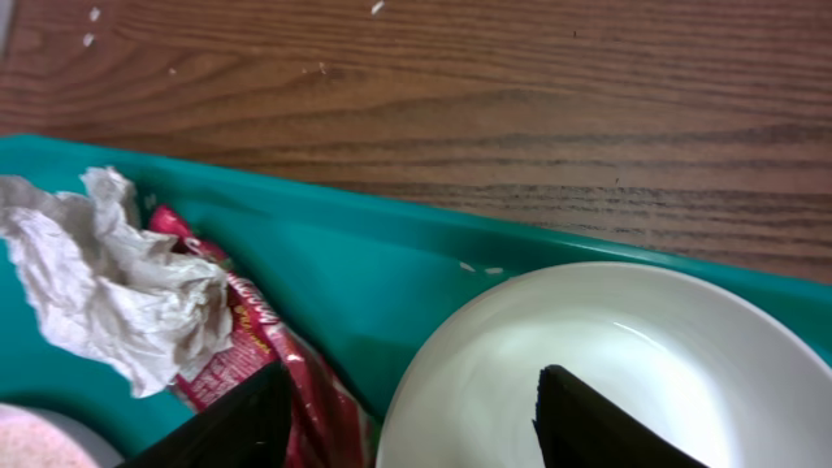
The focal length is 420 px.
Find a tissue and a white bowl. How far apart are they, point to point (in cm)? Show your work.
Tissue: at (125, 298), depth ≈ 14.4 cm
White bowl: at (65, 436), depth ≈ 16.2 cm
Gap across the image ≈ 6.7 cm
Depth gap = 16.2 - 14.4 = 1.8 cm
Total distance = sqrt(gap across the image^2 + depth gap^2) = sqrt(6.7^2 + 1.8^2) = 6.9 cm
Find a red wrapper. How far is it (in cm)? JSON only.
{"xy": [333, 429], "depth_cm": 14.6}
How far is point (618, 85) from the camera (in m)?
0.166
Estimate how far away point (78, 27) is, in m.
0.232
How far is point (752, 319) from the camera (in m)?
0.103
